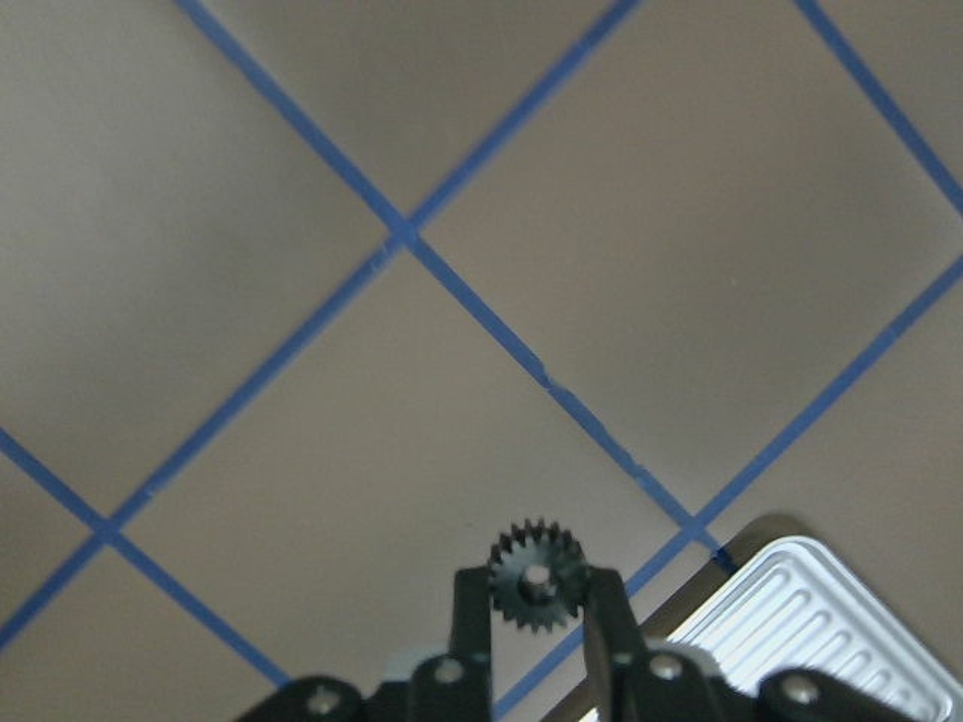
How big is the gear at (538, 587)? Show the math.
True size ≈ 2.3 cm
Opposite edges: (538, 521), (538, 626)
Size in pixels = 626 − 521 = 105 px
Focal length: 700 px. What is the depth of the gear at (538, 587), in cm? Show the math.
Distance from the camera = focal length × true size / size in pixels = 700 × 2.3 / 105 = 15.3 cm
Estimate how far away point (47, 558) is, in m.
0.399
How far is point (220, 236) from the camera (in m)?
0.377
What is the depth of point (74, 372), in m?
0.384
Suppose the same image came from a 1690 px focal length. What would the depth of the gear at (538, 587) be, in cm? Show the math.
Distance from the camera = focal length × true size / size in pixels = 1690 × 2.3 / 105 = 37.0 cm
